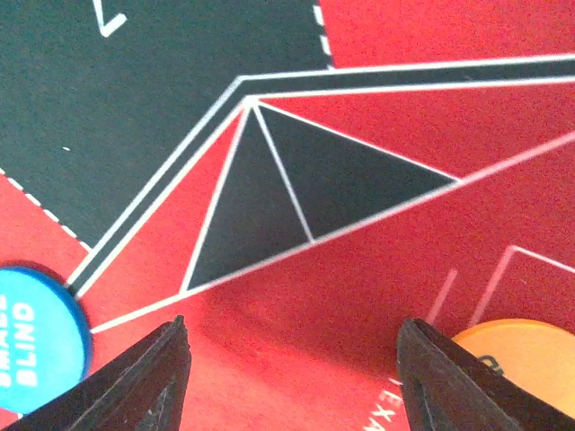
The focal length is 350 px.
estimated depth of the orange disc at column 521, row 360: 0.09 m.
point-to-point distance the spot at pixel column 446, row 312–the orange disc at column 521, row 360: 0.02 m.
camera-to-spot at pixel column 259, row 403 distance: 0.10 m.
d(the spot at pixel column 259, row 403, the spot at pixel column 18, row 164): 0.10 m.
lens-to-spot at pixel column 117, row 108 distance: 0.10 m.
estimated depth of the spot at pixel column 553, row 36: 0.08 m.
